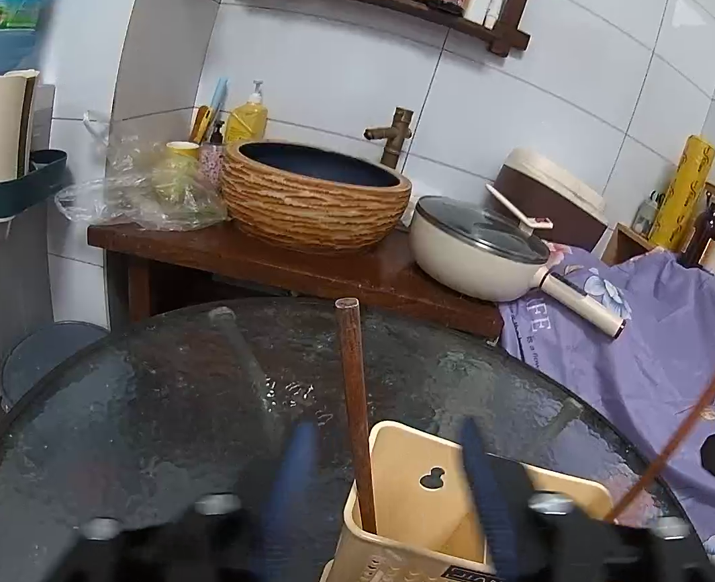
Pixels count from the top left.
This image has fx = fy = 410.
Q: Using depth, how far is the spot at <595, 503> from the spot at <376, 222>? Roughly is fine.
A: approx. 61 cm
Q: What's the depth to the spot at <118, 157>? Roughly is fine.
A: approx. 65 cm
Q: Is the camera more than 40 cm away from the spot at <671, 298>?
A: yes
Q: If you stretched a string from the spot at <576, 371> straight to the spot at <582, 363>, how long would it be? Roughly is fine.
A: approx. 2 cm
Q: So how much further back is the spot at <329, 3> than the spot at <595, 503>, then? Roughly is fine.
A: approx. 68 cm
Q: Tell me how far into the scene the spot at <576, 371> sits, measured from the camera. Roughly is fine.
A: approx. 68 cm
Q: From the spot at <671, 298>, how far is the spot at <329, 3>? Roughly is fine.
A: approx. 112 cm
